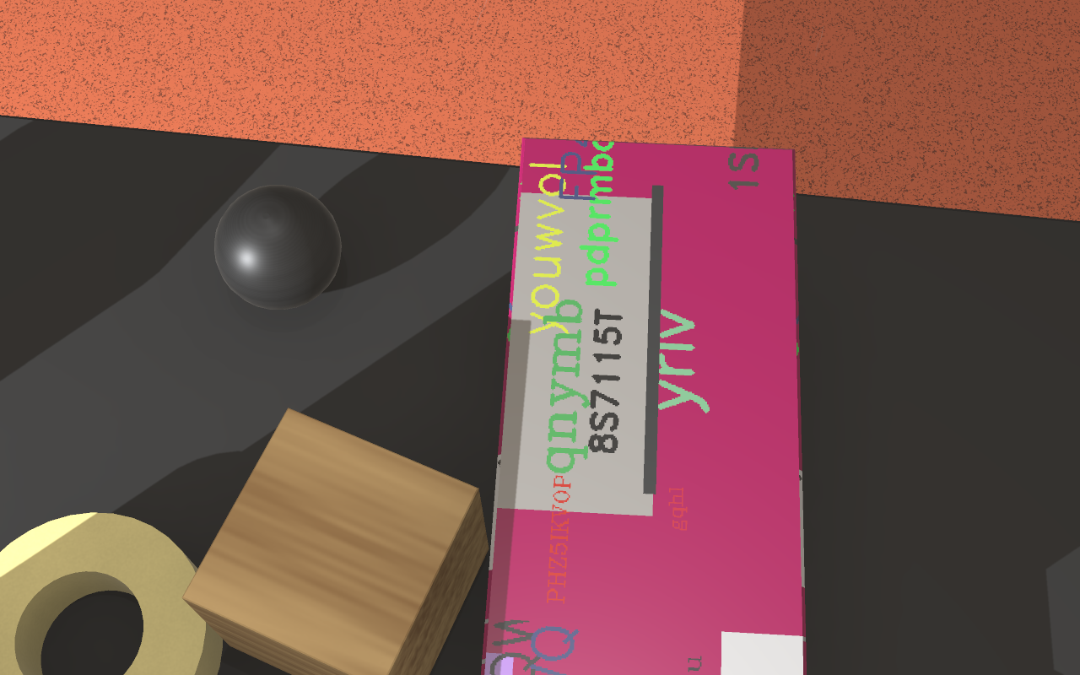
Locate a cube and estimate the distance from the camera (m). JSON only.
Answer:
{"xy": [341, 557], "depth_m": 0.316}

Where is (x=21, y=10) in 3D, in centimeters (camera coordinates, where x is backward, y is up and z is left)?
(-146.7, 35.0, 55.5)

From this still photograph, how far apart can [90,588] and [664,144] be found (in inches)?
7.45

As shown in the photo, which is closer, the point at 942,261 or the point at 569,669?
the point at 569,669

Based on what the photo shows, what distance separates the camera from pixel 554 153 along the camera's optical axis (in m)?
0.33

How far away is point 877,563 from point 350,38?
1180 millimetres

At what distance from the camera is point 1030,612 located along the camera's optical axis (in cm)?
36.0

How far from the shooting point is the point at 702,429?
30.2 centimetres

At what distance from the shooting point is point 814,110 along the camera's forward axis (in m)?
1.40

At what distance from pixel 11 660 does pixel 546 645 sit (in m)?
0.14

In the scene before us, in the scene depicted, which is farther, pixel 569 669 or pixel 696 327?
pixel 696 327

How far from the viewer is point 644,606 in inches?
11.26

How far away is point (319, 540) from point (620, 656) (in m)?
0.08

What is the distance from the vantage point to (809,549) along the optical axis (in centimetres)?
36.8

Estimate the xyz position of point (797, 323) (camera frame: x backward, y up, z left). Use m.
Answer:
(-0.314, 0.003, -0.059)

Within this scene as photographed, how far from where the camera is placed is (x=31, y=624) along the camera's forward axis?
351 millimetres

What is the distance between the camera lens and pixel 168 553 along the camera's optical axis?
350mm

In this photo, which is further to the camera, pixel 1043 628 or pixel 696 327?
pixel 1043 628
